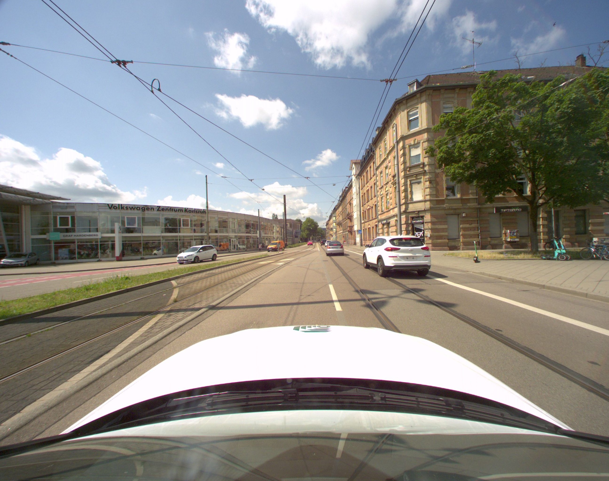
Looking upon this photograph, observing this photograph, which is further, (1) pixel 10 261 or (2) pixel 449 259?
(1) pixel 10 261

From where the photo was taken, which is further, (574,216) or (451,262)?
(574,216)

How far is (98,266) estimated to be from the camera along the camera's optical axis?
72.9ft

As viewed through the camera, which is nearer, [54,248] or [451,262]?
[451,262]

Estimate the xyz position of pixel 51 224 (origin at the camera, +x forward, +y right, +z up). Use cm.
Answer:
(2720, -3068, 171)

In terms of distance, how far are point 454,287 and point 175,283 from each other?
9.84m

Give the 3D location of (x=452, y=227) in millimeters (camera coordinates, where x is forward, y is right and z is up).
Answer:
(21884, 13820, 1113)

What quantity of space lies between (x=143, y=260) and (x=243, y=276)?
24.1 metres

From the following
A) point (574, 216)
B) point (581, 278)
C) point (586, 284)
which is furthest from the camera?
point (574, 216)

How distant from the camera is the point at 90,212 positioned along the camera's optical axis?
29.4 meters

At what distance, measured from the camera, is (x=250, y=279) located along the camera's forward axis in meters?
9.12

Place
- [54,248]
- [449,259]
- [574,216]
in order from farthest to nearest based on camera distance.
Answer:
[54,248], [574,216], [449,259]

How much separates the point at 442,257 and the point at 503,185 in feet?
19.3

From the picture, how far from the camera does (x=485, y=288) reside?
6.47 meters

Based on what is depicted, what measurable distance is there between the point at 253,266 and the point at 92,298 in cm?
801

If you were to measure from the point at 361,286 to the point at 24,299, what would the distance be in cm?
1005

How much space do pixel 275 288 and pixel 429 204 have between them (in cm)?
1973

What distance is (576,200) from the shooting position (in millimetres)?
15922

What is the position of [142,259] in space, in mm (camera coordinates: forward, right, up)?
(30132, -21951, -2638)

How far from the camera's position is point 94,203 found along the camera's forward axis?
28.6 m

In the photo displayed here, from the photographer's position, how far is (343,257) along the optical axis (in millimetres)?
18803

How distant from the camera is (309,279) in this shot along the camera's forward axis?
28.9 feet

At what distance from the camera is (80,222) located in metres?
32.1
